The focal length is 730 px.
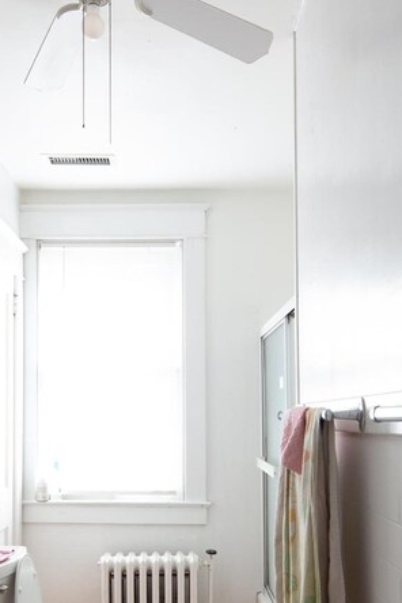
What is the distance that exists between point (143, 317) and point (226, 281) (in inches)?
19.9

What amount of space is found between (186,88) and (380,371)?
73.9 inches

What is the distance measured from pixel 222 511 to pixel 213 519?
6 cm

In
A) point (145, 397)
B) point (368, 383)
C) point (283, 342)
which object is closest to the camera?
point (368, 383)

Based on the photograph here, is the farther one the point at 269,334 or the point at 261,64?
the point at 269,334

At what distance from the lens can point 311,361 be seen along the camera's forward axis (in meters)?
2.19

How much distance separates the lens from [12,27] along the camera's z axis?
99.6 inches

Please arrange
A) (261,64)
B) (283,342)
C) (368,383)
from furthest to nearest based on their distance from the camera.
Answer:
(283,342), (261,64), (368,383)

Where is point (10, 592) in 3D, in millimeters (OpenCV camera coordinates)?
(-694, 1057, 2531)

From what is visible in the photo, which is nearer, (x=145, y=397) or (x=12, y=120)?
(x=12, y=120)

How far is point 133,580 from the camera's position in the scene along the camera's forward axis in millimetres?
3690

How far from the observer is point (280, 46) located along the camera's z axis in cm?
268

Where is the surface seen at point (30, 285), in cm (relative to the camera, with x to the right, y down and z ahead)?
(-96, -8, 414)

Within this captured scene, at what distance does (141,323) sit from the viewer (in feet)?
13.6

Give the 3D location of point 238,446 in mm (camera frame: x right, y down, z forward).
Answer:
(207, 810, 4026)

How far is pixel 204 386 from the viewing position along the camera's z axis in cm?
405

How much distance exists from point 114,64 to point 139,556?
2398 mm

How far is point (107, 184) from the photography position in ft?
13.5

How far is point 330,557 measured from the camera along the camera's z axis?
1.48m

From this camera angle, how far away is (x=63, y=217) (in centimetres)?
418

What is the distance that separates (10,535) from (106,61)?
235 centimetres

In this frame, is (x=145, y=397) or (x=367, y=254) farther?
(x=145, y=397)

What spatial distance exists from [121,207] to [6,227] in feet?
2.46
